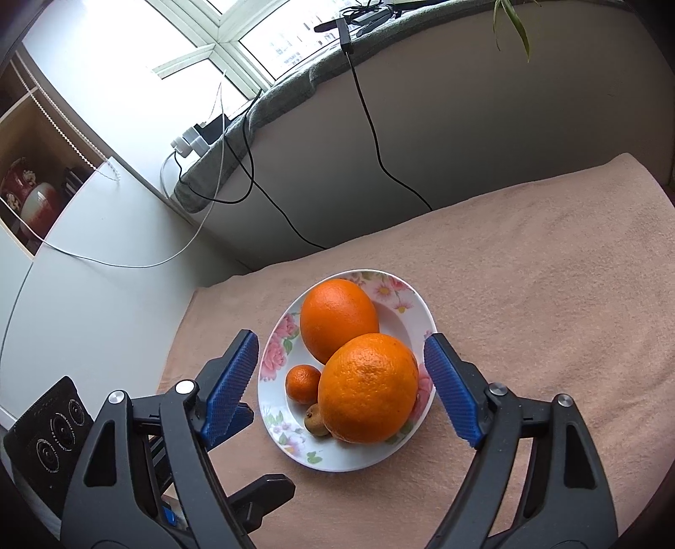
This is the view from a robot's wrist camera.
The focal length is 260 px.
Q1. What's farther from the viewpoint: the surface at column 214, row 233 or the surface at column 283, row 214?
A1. the surface at column 214, row 233

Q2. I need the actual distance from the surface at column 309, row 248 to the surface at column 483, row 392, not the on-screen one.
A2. 52.1 centimetres

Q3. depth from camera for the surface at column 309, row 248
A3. 57.1 centimetres

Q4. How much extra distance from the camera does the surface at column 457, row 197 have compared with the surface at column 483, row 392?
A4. 32.3 centimetres

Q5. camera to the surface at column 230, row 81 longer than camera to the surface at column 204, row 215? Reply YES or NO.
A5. YES

